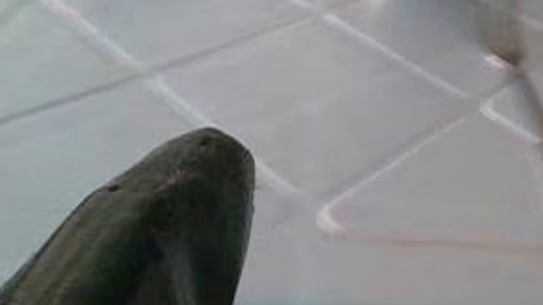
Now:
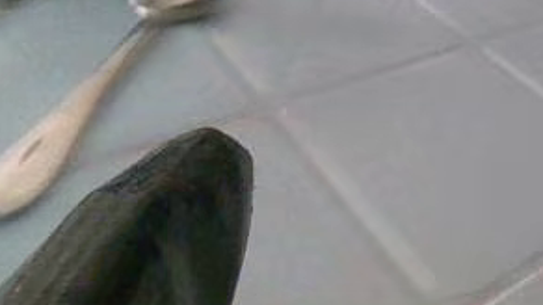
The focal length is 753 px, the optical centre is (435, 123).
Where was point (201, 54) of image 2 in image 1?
out of view
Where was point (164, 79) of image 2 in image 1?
out of view
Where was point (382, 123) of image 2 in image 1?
out of view
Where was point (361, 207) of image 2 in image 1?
out of view
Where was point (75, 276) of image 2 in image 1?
on the gripper
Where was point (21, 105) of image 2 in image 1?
out of view
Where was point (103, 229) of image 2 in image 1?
on the gripper
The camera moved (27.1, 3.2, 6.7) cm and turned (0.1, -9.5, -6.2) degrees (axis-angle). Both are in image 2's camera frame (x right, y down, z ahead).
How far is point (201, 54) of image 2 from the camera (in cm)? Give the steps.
In image 1: out of view, so can't triangulate
Depth by eye ≈ 28.5 cm
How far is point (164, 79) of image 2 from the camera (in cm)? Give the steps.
In image 1: out of view, so can't triangulate
Depth by eye ≈ 26.5 cm
